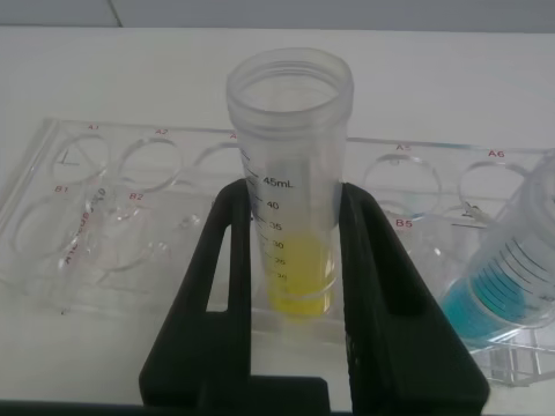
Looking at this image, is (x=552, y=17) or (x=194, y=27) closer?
(x=552, y=17)

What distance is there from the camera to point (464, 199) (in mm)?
222

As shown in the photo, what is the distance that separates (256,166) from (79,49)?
1.036ft

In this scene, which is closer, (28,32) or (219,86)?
(219,86)

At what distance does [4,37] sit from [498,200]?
1.474 ft

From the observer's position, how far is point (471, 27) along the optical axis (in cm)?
29.5

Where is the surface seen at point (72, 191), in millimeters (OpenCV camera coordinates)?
(-144, -12, 256)

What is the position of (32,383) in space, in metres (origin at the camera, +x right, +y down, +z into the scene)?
(-0.132, 0.094, 0.194)

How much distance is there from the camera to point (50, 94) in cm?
30.9

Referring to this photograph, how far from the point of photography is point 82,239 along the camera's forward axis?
236mm

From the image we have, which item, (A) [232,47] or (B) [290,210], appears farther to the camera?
(A) [232,47]

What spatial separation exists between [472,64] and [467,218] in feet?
0.46

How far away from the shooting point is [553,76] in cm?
27.2

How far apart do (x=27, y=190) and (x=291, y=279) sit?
223mm

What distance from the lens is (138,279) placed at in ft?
0.71

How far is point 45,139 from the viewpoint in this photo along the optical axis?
0.28m

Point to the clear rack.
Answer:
(103,220)

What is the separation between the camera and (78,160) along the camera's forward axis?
0.27m
